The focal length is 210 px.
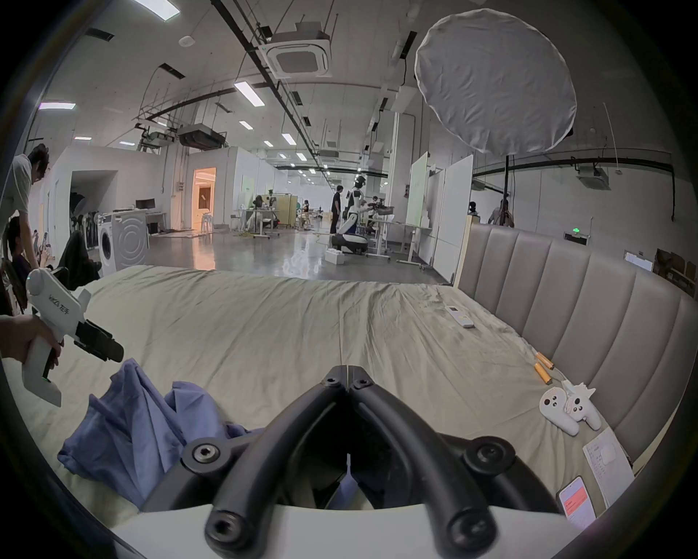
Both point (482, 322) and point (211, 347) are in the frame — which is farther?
point (482, 322)

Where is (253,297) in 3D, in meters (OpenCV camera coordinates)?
(-0.333, 0.060, 0.667)

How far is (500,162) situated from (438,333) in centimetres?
864.6

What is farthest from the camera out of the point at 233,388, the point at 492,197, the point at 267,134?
the point at 492,197

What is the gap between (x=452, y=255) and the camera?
2.559m

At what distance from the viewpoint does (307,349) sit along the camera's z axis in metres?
0.450

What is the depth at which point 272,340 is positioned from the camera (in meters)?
0.459

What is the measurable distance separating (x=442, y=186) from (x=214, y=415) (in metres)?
3.710

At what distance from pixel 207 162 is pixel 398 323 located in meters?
8.051

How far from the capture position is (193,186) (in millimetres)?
5360

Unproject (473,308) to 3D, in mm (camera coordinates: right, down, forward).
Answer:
(500, 114, 731)

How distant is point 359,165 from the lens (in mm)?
6893

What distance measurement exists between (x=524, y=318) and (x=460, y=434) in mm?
501

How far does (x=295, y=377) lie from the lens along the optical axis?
1.179ft

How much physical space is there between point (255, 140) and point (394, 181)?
5.391 metres

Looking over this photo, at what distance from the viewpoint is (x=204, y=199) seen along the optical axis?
5728mm

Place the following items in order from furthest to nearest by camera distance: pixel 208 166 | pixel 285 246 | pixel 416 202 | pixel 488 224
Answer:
pixel 208 166 → pixel 285 246 → pixel 416 202 → pixel 488 224

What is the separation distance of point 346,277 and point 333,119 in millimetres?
6644

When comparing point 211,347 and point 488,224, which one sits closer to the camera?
point 211,347

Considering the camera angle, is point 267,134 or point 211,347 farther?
point 267,134

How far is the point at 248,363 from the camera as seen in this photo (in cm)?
37.0

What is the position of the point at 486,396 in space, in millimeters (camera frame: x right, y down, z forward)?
(281, 240, 318)

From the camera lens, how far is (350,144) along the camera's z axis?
21.890ft
